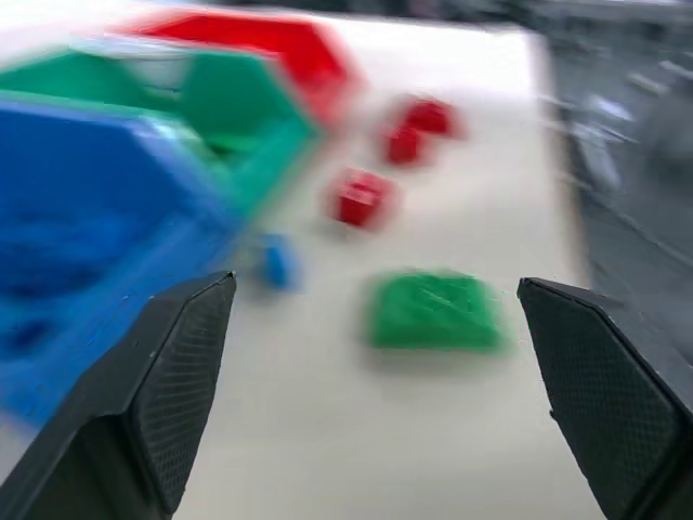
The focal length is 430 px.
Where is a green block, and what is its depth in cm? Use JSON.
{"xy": [434, 310], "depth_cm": 19.0}
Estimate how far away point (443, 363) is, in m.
0.19
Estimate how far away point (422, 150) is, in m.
0.34
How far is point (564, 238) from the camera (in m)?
0.26
